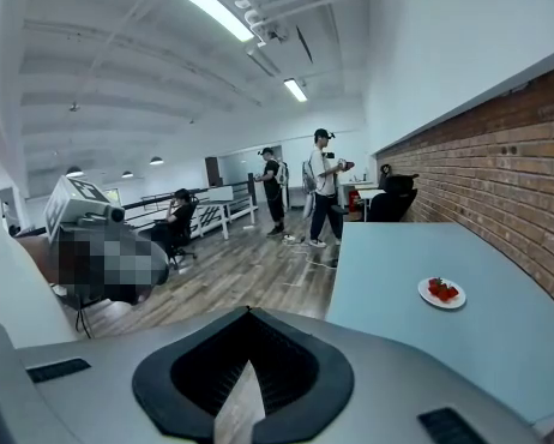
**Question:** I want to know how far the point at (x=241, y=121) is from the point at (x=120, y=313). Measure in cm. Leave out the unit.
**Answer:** 505

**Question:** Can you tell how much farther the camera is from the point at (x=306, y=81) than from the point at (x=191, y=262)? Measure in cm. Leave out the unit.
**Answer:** 74

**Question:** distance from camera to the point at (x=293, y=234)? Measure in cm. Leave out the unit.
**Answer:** 316

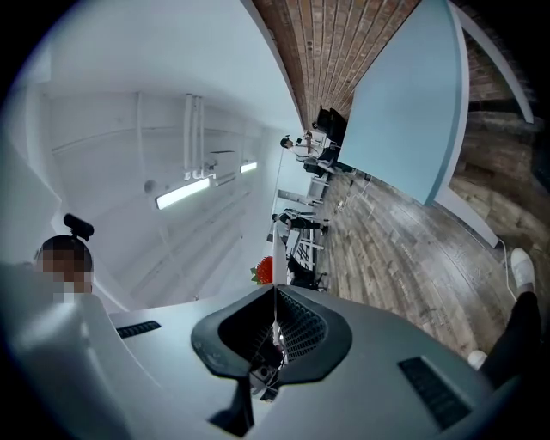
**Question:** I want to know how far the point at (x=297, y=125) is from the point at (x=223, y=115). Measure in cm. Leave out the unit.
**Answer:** 182

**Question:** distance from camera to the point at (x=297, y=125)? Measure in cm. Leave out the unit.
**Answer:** 290

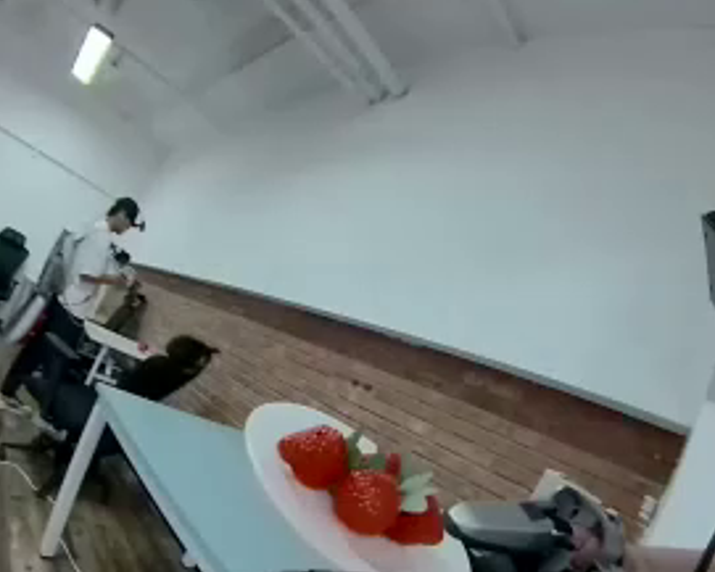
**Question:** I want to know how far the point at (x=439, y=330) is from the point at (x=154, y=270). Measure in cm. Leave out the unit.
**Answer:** 263

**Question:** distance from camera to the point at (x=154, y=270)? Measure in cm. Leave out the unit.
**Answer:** 309

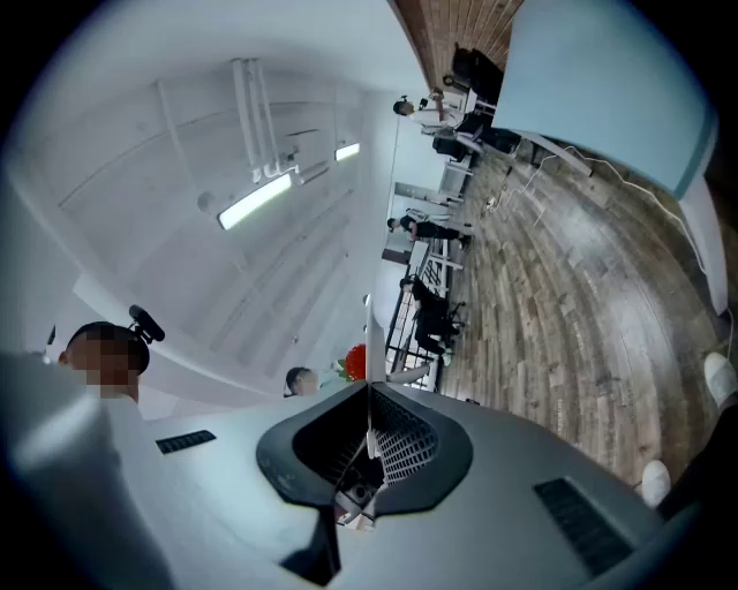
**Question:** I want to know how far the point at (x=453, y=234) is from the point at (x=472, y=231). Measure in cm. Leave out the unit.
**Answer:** 39

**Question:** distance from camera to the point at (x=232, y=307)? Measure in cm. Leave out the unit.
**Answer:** 240

